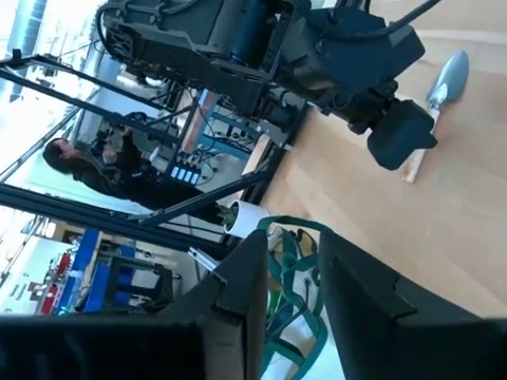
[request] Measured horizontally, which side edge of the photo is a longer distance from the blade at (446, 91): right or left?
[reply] left
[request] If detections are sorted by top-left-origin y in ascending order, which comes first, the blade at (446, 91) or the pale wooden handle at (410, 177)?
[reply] the blade
